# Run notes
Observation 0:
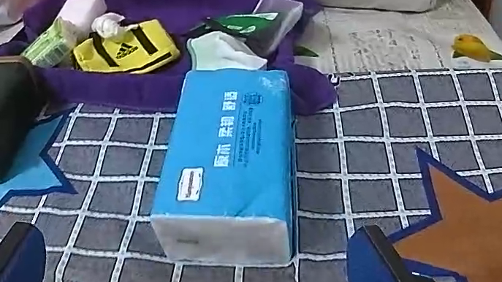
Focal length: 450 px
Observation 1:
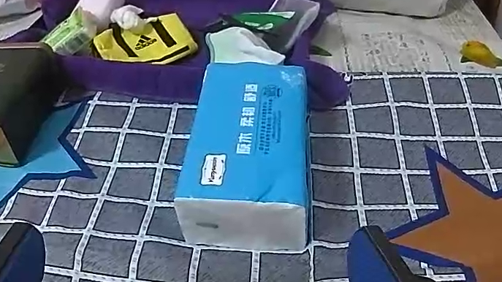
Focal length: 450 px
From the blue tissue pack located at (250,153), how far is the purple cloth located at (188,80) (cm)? around 14.5 cm
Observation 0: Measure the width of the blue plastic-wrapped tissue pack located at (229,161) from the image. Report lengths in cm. around 8.8 cm
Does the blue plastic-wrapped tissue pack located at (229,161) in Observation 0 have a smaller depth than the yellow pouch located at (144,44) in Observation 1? yes
